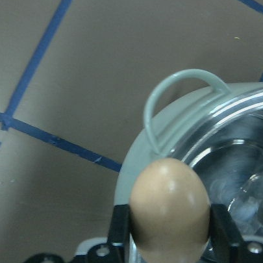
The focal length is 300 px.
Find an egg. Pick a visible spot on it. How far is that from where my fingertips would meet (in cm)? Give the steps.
Where the fingertips would meet: at (169, 223), depth ≈ 16.0 cm
Egg: at (170, 209), depth ≈ 14.3 cm
Ahead = object depth - fingertip depth = 14.3 - 16.0 = -1.7 cm
Right of the fingertips ≈ -0.1 cm
Down from the fingertips ≈ -1.3 cm
Total distance = √(ahead² + right² + down²) = √((-1.7)² + (-0.1)² + (-1.3)²) = 2.1 cm
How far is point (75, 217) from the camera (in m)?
0.317
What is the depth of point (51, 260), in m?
0.106
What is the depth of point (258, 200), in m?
0.316
